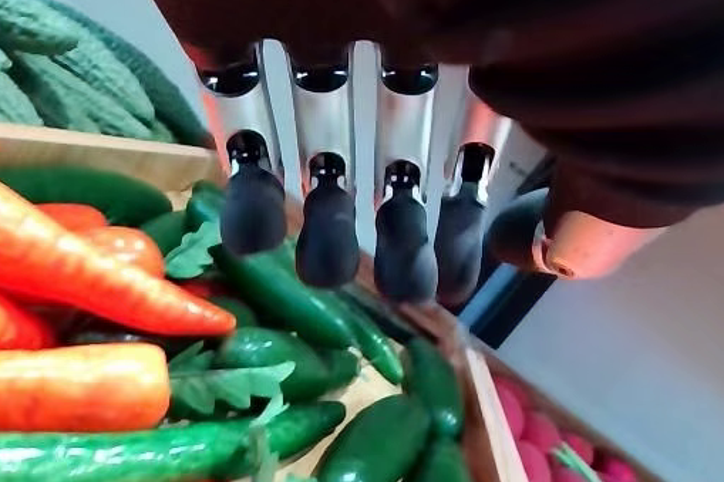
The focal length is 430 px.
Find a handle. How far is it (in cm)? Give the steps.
Position in the image: (458, 233)
Endpoints: (454, 305), (461, 187)
Size in pixels = sqrt((461 - 454)^2 + (305 - 187)^2) = 118 px
True size ≈ 3.8 cm
Distance from the camera = focal length * true size / size in pixels = 430 * 3.8 / 118 = 13.8 cm
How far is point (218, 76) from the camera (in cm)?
10.3
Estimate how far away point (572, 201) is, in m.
0.081
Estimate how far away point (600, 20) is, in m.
0.050
